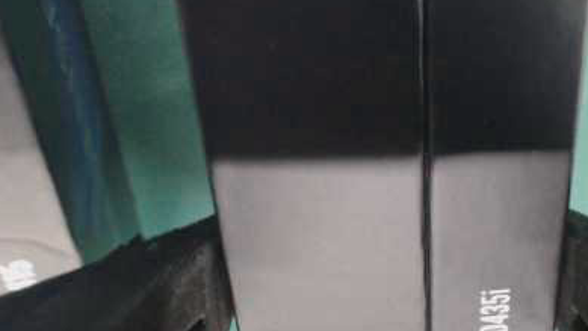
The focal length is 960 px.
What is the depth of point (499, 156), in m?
0.14
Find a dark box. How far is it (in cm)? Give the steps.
Pixel: (386, 139)
Opposite edges: (213, 180), (570, 180)
Span in pixels = 570 - 213 = 357 px
Physical span ≈ 5.1 cm
Distance = focal length * physical span / span in pixels = 960 * 5.1 / 357 = 13.7 cm
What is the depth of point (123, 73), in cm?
24.0
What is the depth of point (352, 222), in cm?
14.2
